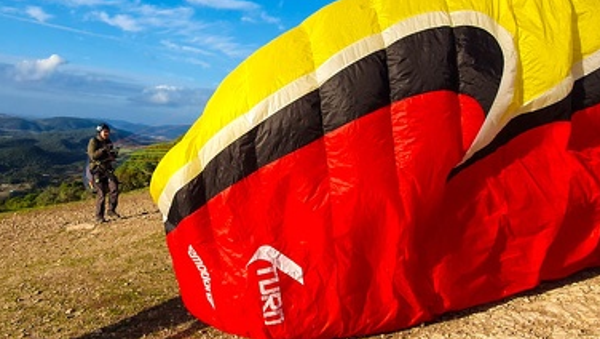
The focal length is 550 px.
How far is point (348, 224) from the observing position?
4.60 m

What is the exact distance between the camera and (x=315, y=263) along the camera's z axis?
4.56 meters

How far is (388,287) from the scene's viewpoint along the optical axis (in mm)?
4768

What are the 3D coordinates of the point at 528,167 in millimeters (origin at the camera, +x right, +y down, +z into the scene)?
(1987, -10, 5262)

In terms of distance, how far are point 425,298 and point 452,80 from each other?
188 cm

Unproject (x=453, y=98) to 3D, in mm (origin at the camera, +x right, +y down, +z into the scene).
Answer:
(1266, -596, 4942)

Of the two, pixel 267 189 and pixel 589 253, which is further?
pixel 589 253

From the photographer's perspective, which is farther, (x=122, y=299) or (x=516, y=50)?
(x=122, y=299)

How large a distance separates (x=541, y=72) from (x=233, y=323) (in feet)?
11.4

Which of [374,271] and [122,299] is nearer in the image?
[374,271]

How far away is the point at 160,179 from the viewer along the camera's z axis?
4.90m

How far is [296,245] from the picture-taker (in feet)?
14.9

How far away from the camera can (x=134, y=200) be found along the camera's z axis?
1413 centimetres

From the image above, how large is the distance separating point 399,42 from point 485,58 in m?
0.79

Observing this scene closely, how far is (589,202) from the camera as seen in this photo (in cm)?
548

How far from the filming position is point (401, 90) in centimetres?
479

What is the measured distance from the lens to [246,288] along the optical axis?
4.56 m

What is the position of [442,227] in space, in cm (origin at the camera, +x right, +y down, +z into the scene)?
(120, 51, 498)

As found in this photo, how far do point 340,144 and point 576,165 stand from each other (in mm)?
2279

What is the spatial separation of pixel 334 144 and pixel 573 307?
2.57 m

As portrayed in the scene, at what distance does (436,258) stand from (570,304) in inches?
51.0
